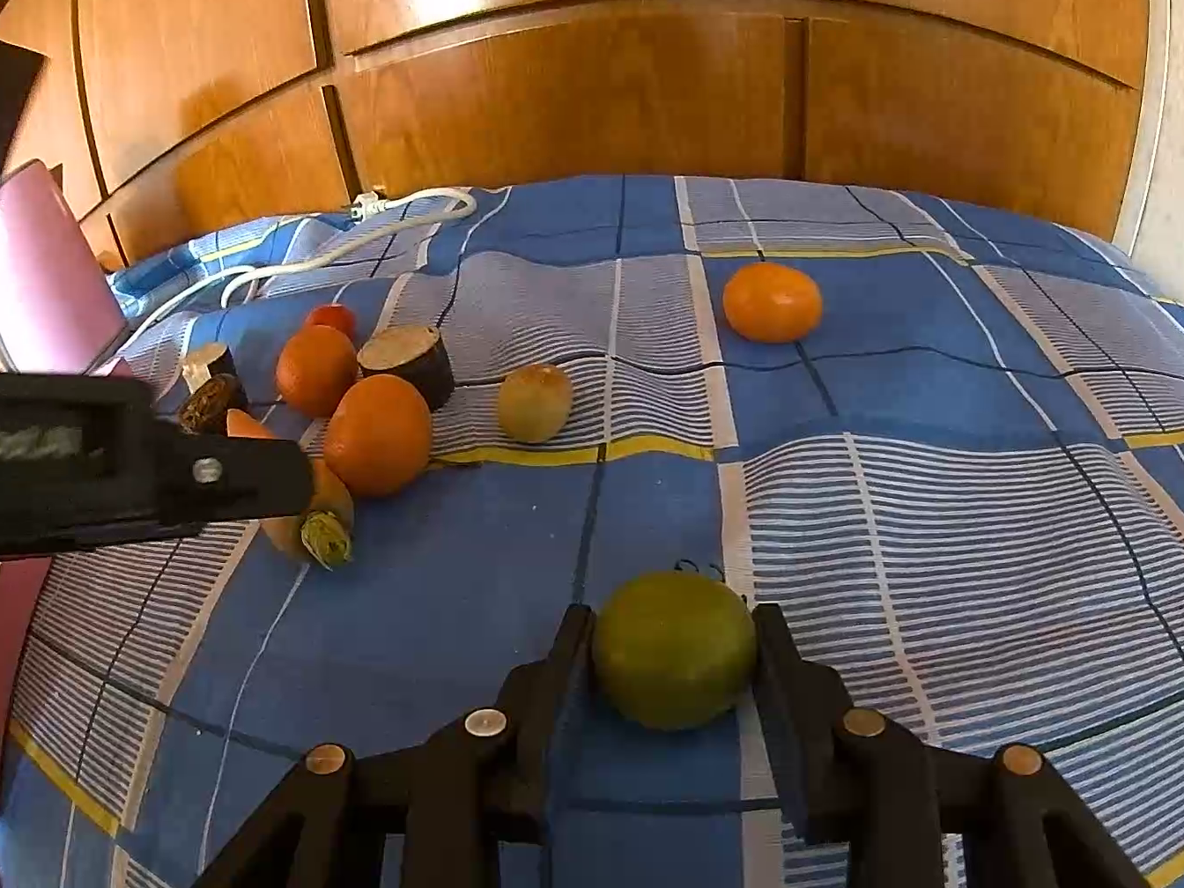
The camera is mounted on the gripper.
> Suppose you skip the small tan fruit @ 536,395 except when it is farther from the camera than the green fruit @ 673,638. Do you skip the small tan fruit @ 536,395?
no
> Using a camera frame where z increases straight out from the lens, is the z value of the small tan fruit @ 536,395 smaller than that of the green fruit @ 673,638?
no
